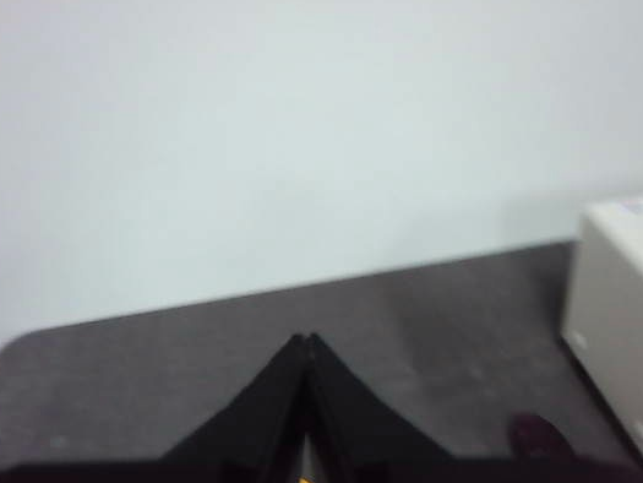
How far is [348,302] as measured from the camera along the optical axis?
802 millimetres

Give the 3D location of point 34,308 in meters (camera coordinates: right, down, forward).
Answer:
(-0.411, 0.096, 0.790)

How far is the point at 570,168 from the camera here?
0.81 m

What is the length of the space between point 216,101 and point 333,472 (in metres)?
0.64

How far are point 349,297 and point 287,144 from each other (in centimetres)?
24.2

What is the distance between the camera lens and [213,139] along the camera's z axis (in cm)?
70.5

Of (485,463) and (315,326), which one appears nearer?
(485,463)

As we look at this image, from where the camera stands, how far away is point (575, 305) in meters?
0.62

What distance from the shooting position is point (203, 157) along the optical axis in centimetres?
71.5

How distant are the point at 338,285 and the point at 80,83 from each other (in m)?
0.44

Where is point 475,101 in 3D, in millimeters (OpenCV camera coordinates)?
(201, -183, 733)

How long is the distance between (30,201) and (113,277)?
15.1 centimetres

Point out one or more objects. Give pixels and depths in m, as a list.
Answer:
- table (210,362): 0.726 m

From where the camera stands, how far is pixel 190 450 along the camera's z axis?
80 millimetres

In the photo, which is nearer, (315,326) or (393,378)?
(393,378)

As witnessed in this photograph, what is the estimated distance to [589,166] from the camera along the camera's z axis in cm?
81.6

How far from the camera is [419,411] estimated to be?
630 mm

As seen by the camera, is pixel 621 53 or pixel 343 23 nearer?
pixel 343 23
